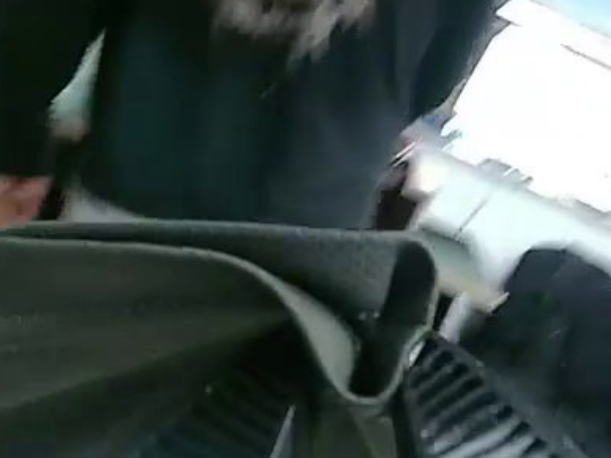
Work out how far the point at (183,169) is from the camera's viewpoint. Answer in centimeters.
68.6 centimeters.

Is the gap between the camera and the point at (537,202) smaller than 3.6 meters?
Yes.

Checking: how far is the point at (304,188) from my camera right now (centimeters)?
68.5 centimeters.

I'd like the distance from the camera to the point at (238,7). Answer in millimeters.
622 millimeters.

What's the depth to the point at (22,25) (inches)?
26.0 inches.

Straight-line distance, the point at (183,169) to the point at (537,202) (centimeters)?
192.7 centimeters.

